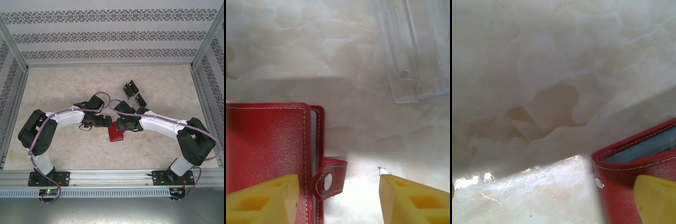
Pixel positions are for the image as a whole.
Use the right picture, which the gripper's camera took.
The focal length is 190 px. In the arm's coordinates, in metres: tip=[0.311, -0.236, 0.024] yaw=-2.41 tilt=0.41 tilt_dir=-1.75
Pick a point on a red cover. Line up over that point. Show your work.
Red cover: pixel (646, 165)
Spot straight below the gripper: (534, 172)
Error right in the image ~ 0.053 m
Error up in the image ~ 0.008 m
Image right, in the arm's axes = (cos(yaw), sin(yaw)) = (cos(-2.41), sin(-2.41)) = (-0.744, -0.668)
Image up, in the arm's axes = (-sin(yaw), cos(yaw)) = (0.668, -0.744)
Move = error right * image right + error up * image up = 0.053 * (-0.744, -0.668) + 0.008 * (0.668, -0.744) = (-0.034, -0.041) m
New position = tip + move = (0.311, -0.236) + (-0.034, -0.041) = (0.277, -0.277) m
Length of the move = sqrt((-0.034)**2 + (-0.041)**2) = 0.053 m
Lined up already (within 0.02 m)? 0.053 >= 0.02, so no
